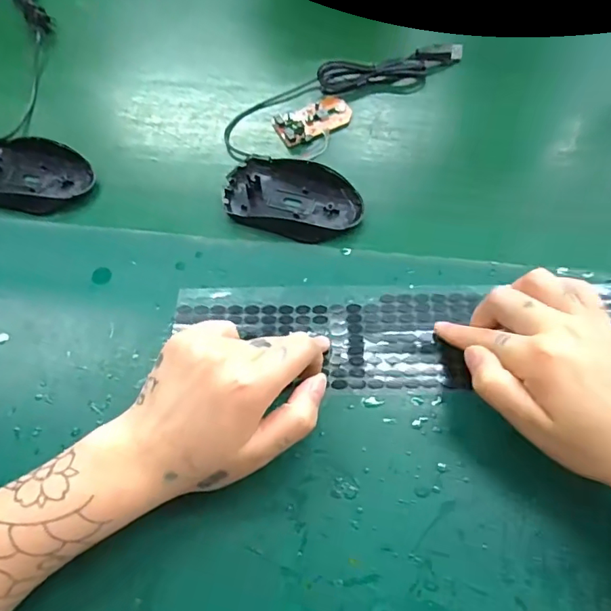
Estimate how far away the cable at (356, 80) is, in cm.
46.3
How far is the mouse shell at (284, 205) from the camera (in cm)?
41.0
